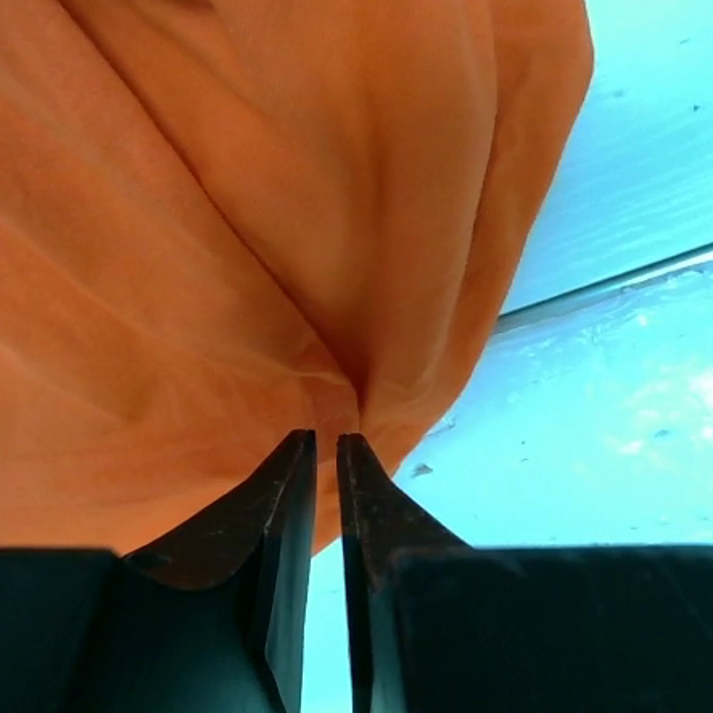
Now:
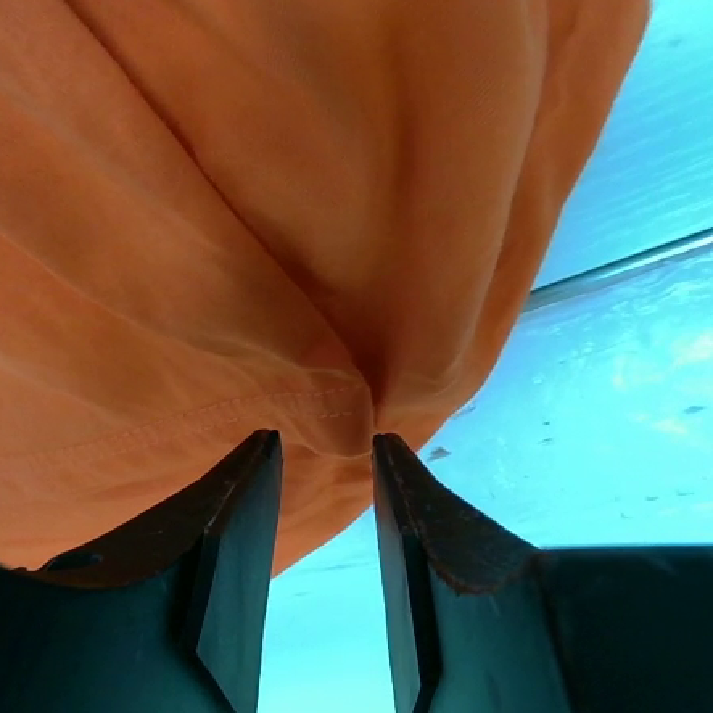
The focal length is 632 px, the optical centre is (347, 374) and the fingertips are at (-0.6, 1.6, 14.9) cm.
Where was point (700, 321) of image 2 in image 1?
[661, 346]
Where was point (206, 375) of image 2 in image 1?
[207, 382]
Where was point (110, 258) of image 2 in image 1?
[124, 269]
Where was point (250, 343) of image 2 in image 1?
[245, 351]
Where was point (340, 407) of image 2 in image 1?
[329, 412]
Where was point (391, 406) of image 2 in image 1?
[373, 414]
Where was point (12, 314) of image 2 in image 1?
[35, 320]
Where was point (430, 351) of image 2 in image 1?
[403, 362]
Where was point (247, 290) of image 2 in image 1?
[243, 301]
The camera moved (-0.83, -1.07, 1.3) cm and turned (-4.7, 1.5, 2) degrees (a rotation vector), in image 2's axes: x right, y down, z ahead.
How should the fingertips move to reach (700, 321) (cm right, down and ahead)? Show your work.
Same point in image 1: (661, 346)
Lens distortion: small
Without the rotation = (661, 346) rotated by (4.7, -1.5, -2) degrees = (641, 284)
Shift in x = 641 - 700 = -59 px
Pixels from centre = 641 - 347 = 294 px
Depth = (focal length × move right - pixels from centre × move ahead) / shift = (632 × (-0.83) - 294 × 1.3) / (-59) = (-524.56 - 382.2) / (-59) = -906.76 / (-59) = 15.4 cm
Right of the camera = (x - centre x) × depth / focal length = (700 - 347) × 15.4 / 632 = 8.6 cm
Down from the camera = (y - centre y) × depth / focal length = (321 - 374) × 15.4 / 632 = -1.3 cm
From the fingertips = (right, down, depth) - fingertips = (8.6, -1.3, 15.4) - (-0.6, 1.6, 14.9) = (9.2, -2.9, 0.5) cm
Is that point where the fingertips would close? no
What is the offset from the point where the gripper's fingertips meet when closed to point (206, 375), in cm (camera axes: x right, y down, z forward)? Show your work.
Same point in image 1: (207, 382)
Lens distortion: small
Without the rotation = (207, 382) rotated by (4.7, -1.5, -2) degrees = (189, 335)
Shift in y = 335 - 375 = -40 px
Pixels from centre = 335 - 374 = -39 px
Depth = (focal length × move down - pixels from centre × move ahead) / shift = (632 × (-1.07) - (-39) × 1.3) / (-40) = (-676.24 - (-50.7)) / (-40) = -625.54 / (-40) = 15.6 cm
Right of the camera = (x - centre x) × depth / focal length = (206 - 347) × 15.6 / 632 = -3.5 cm
Down from the camera = (y - centre y) × depth / focal length = (375 - 374) × 15.6 / 632 = 0.0 cm
From the fingertips = (right, down, depth) - fingertips = (-3.5, 0.0, 15.6) - (-0.6, 1.6, 14.9) = (-2.9, -1.6, 0.7) cm
Is that point where the fingertips would close? no
